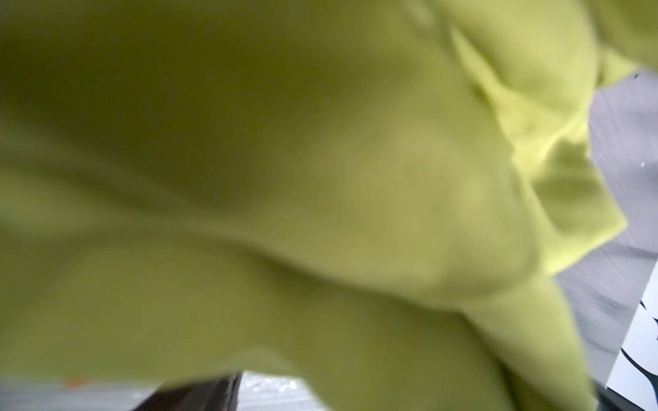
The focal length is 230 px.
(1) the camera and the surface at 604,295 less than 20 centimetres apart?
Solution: No.
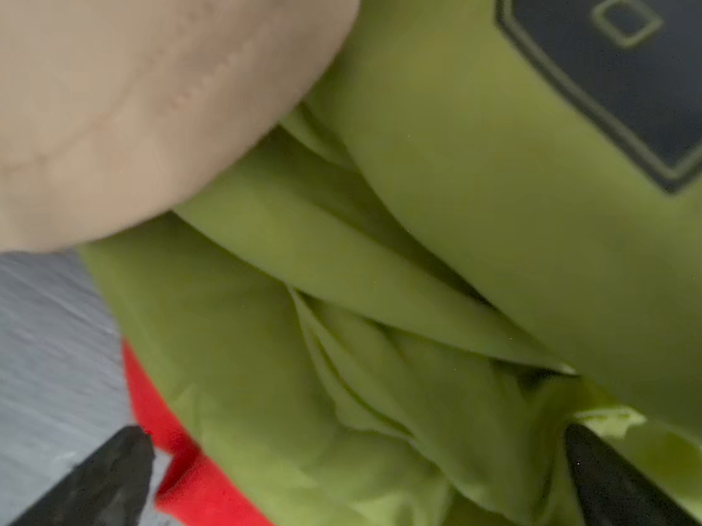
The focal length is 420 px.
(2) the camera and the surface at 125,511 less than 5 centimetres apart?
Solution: No.
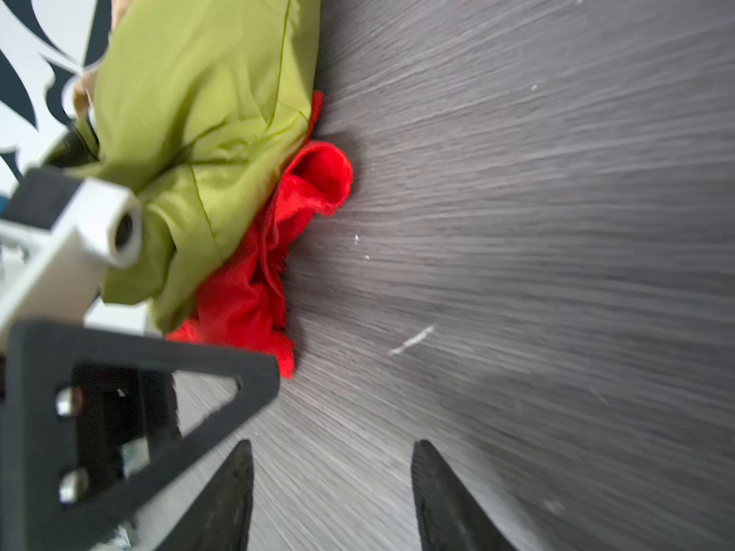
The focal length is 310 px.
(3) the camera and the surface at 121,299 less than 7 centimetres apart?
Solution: No.
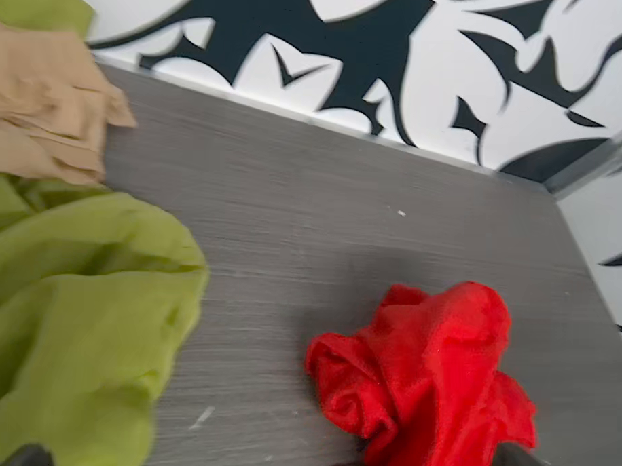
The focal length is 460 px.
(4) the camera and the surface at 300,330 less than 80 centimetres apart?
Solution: Yes.
